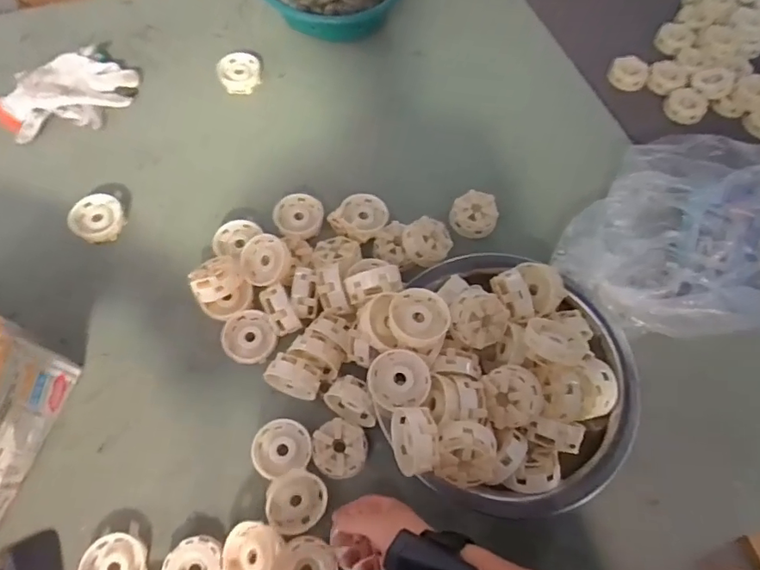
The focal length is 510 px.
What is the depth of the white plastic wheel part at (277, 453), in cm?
60.9
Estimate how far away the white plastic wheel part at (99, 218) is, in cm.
73.5
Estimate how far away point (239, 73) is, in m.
0.854
